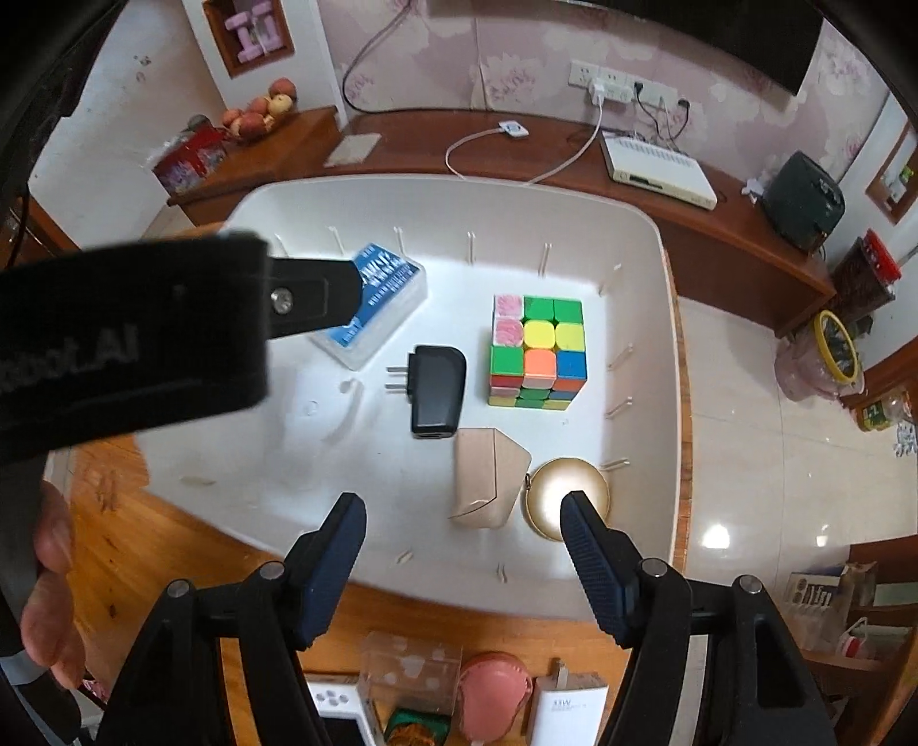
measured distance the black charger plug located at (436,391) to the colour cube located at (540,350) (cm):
6.6
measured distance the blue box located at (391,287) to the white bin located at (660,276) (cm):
17.2
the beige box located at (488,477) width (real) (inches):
1.6
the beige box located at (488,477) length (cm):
5.8
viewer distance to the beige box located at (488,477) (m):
0.195
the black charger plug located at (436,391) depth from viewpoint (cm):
21.3
